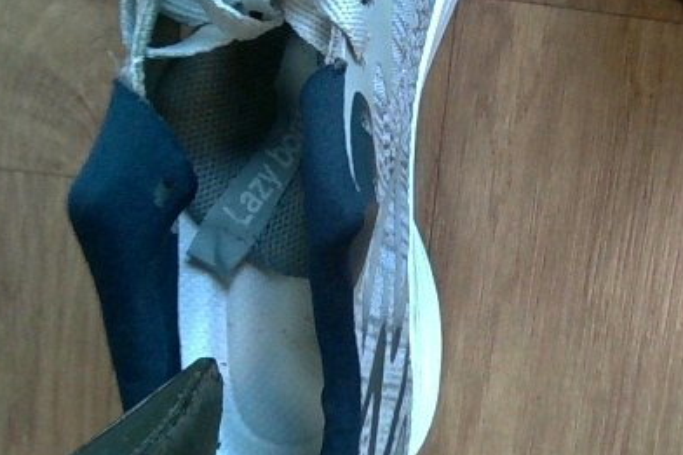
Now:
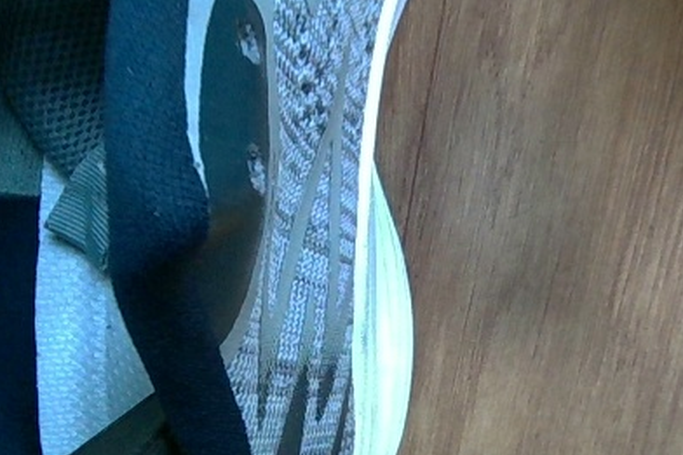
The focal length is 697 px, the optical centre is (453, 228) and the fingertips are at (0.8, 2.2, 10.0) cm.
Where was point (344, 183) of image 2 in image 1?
[401, 206]
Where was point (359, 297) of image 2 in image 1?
[411, 284]
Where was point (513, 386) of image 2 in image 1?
[517, 360]
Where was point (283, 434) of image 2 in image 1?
[373, 364]
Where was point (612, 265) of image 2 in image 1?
[584, 263]
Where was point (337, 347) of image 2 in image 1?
[401, 315]
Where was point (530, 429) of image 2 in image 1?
[533, 393]
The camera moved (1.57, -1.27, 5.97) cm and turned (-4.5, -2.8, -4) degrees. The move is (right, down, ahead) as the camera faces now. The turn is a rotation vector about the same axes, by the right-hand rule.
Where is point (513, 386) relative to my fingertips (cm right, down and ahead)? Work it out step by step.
Match in image 1: (517, 360)
Lens distortion: small
With the camera's turn undone = (517, 360) rotated by (4.5, 2.8, 4) degrees = (543, 310)
Disparity in y = 310 - 386 = -76 px
Pixels from centre = 310 - 228 = 82 px
Depth = (focal length * move down - pixels from centre * move ahead) / disparity = (697 * (-1.27) - 82 * 5.97) / (-76) = (-885.19 - 489.54) / (-76) = -1374.73 / (-76) = 18.1 cm
Right of the camera = (x - centre x) * depth / focal length = (513 - 453) * 18.1 / 697 = 1.6 cm
Down from the camera = (y - centre y) * depth / focal length = (386 - 228) * 18.1 / 697 = 4.1 cm
Offset = (right, down, depth) - fingertips = (1.6, 4.1, 18.1) - (0.8, 2.2, 10.0) = (0.8, 1.9, 8.1) cm
Between the fingers? no
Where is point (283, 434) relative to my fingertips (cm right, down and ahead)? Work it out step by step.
Match in image 1: (373, 364)
Lens distortion: small
With the camera's turn undone = (373, 364) rotated by (4.5, 2.8, 4) degrees = (401, 303)
Disparity in y = 303 - 434 = -131 px
Pixels from centre = 303 - 228 = 75 px
Depth = (focal length * move down - pixels from centre * move ahead) / disparity = (697 * (-1.27) - 75 * 5.97) / (-131) = (-885.19 - 447.75) / (-131) = -1332.94 / (-131) = 10.2 cm
Right of the camera = (x - centre x) * depth / focal length = (283 - 453) * 10.2 / 697 = -2.5 cm
Down from the camera = (y - centre y) * depth / focal length = (434 - 228) * 10.2 / 697 = 3.0 cm
Offset = (right, down, depth) - fingertips = (-2.5, 3.0, 10.2) - (0.8, 2.2, 10.0) = (-3.3, 0.8, 0.2) cm
Between the fingers? maybe
